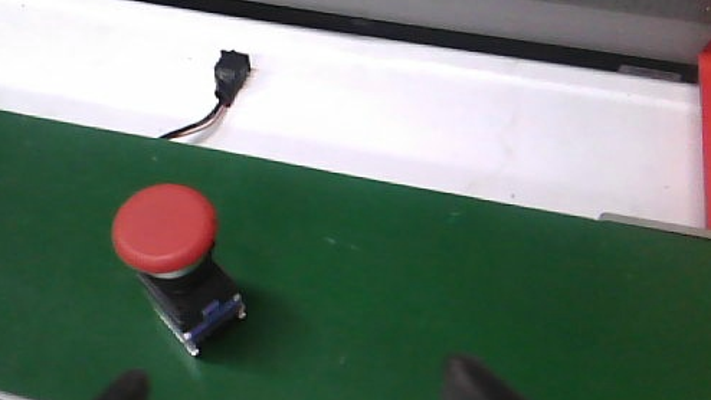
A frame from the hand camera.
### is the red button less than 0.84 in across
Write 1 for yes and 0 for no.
0

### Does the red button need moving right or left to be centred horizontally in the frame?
right

